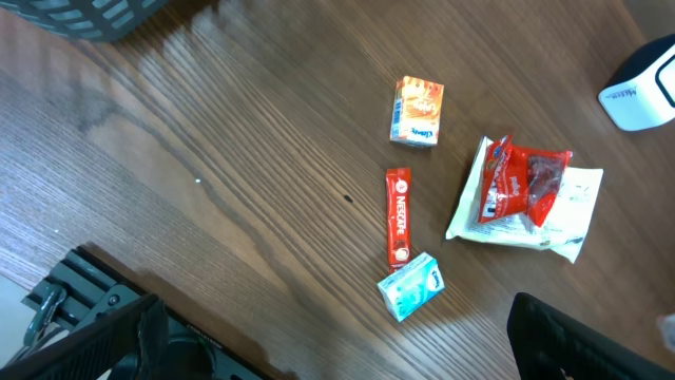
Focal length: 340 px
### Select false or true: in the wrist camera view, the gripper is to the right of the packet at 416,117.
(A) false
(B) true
(A)

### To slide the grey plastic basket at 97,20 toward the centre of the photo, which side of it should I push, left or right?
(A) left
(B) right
(A)

